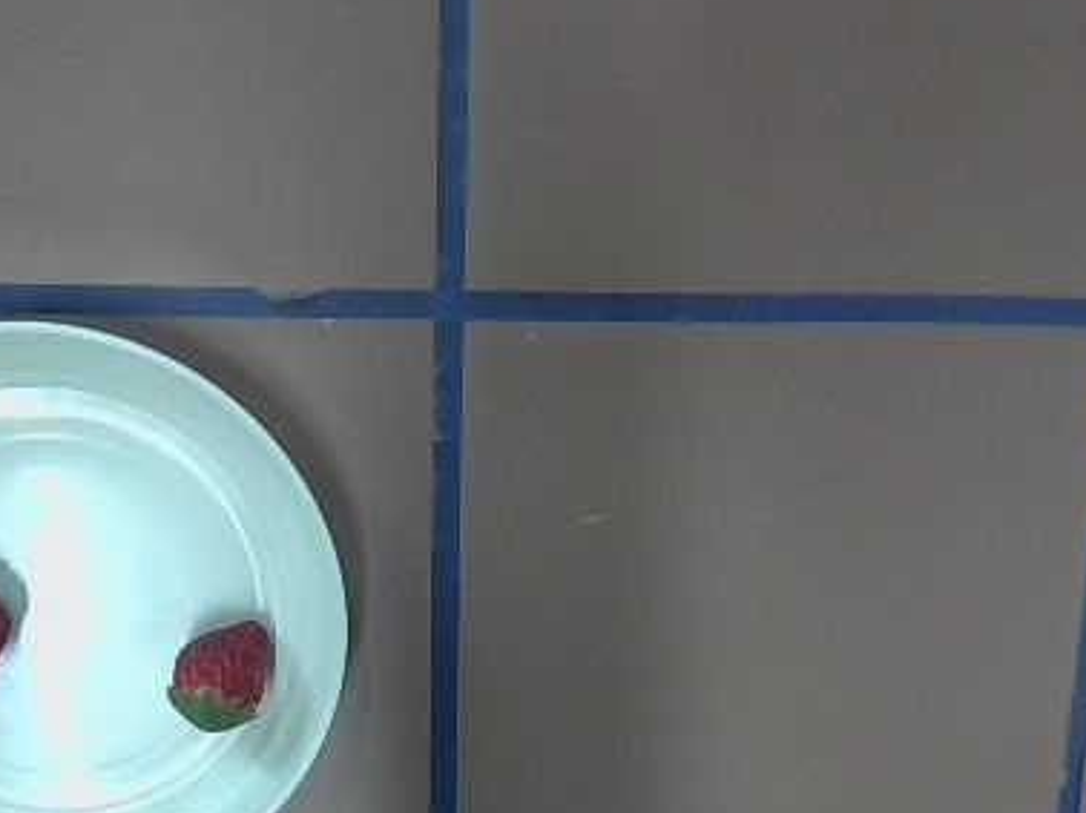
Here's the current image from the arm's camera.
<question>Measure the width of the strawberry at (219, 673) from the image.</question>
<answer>1.2 inches wide.</answer>
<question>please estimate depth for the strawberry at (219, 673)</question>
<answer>Its depth is about 17.1 inches.</answer>
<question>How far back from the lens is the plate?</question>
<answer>I'd estimate 17.3 inches.</answer>
